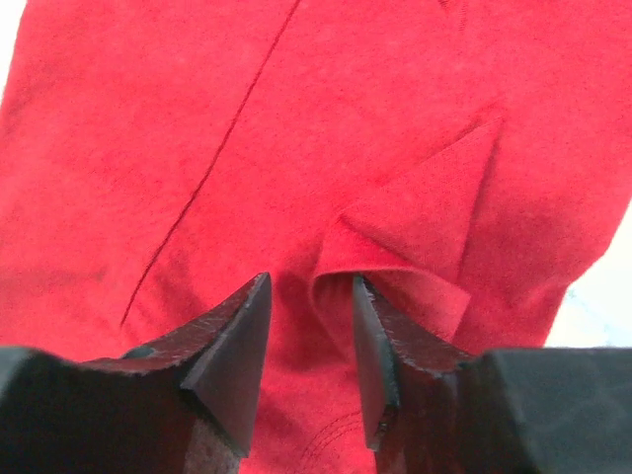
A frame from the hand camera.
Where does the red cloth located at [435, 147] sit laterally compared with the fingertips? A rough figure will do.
Right: 5 centimeters.

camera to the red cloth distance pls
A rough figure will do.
Approximately 15 centimeters.

